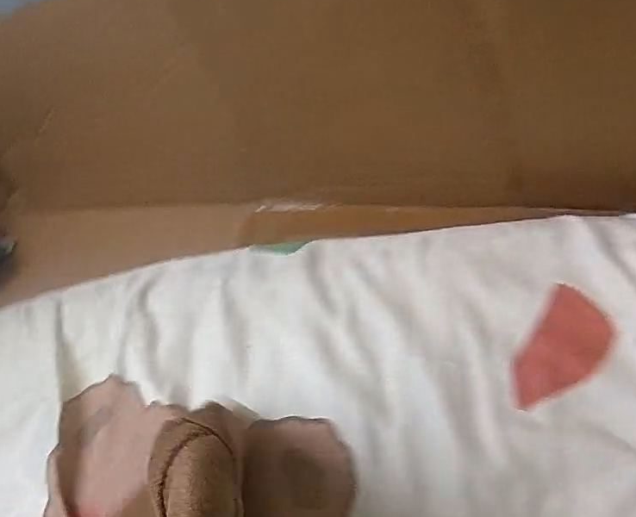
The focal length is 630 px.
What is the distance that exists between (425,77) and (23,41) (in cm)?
32.4

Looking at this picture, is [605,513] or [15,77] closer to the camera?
[605,513]

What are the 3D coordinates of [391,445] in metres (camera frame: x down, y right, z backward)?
(0.096, 0.040, -0.325)

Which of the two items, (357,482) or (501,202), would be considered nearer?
(357,482)

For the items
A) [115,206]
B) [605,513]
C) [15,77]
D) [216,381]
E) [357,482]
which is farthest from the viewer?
[115,206]

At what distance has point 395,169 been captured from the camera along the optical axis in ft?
1.499

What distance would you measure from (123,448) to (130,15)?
0.306 m

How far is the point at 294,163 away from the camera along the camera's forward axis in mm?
489

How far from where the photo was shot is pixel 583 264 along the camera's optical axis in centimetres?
36.7

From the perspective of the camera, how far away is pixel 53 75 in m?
0.500

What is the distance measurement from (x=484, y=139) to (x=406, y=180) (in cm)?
7.3

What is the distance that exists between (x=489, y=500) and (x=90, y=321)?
31.0cm

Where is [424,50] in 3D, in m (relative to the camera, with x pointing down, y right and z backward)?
(-0.128, 0.068, -0.378)

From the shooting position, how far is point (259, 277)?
1.439 ft

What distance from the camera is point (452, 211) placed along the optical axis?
0.456m

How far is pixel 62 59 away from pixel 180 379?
28.8cm

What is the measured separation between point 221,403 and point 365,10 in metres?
0.255

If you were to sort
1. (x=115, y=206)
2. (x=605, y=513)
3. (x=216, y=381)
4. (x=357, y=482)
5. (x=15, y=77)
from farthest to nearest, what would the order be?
(x=115, y=206) > (x=15, y=77) > (x=216, y=381) > (x=357, y=482) > (x=605, y=513)

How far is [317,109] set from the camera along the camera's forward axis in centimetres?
44.3

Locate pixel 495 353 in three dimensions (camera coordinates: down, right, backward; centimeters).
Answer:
(4.9, 10.0, -34.8)

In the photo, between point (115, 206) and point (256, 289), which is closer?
point (256, 289)

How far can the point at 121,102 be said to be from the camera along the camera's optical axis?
0.504 m

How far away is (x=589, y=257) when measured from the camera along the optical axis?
369 mm
